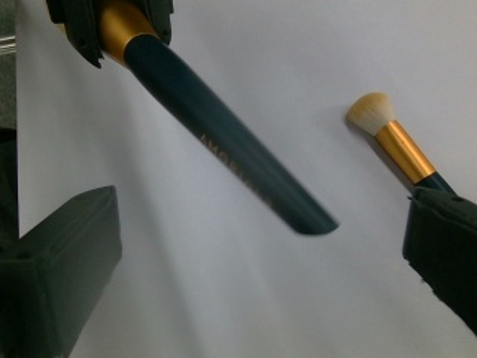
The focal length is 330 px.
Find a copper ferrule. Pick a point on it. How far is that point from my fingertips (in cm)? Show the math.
Where the fingertips would meet: at (257, 197), depth ≈ 11.2 cm
Copper ferrule: at (403, 149), depth ≈ 23.0 cm
Forward = object depth − fingertip depth = 23.0 − 11.2 = 11.8 cm
Right of the fingertips ≈ 11.4 cm
Down from the fingertips ≈ -2.7 cm
Distance = √(forward² + right² + down²) = √(11.8² + 11.4² + (-2.7)²) = 16.6 cm
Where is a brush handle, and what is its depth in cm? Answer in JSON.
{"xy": [163, 73], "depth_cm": 11.1}
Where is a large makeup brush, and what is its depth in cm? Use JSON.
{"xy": [370, 115], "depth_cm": 23.7}
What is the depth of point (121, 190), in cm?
21.9
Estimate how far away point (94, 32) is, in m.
0.129
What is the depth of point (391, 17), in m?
0.323
